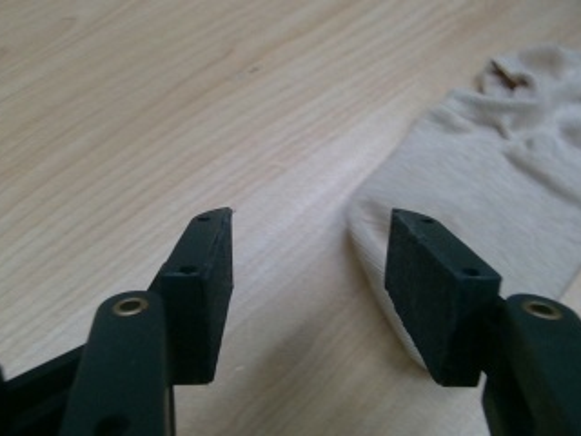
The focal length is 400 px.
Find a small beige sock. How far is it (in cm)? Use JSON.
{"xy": [516, 162], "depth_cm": 16.7}
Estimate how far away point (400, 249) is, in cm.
9.6
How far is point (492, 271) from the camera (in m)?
0.072
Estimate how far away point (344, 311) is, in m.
0.140
